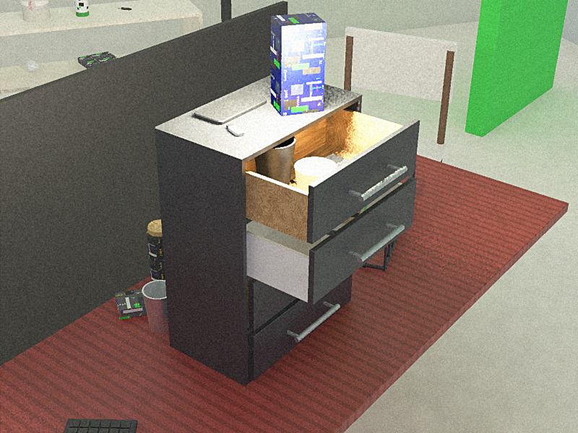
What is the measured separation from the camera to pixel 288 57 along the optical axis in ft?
5.130

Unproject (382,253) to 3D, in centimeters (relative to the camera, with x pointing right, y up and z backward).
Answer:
(23.4, -9.3, -214.3)

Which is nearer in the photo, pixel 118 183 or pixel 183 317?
pixel 183 317

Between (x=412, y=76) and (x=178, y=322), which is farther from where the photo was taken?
(x=412, y=76)

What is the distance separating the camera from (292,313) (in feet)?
5.728

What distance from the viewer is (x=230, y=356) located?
1697mm

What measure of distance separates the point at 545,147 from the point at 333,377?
289.2 centimetres

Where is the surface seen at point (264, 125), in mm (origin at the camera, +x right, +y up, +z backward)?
(-46, 168, -1582)

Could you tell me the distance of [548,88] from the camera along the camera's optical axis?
492.7 centimetres

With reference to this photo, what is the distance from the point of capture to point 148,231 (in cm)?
195.4

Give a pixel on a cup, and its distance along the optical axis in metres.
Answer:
[156,305], 1.803 metres

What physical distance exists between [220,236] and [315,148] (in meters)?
0.321

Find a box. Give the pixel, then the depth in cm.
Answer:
(130, 304), 189.8 cm

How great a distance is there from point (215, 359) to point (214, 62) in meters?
1.099

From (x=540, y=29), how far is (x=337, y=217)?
3.422 m

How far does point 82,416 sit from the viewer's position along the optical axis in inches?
64.16

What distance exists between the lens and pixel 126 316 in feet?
6.207

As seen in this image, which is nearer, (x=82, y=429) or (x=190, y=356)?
(x=82, y=429)

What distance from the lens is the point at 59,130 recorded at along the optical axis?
2.150 metres
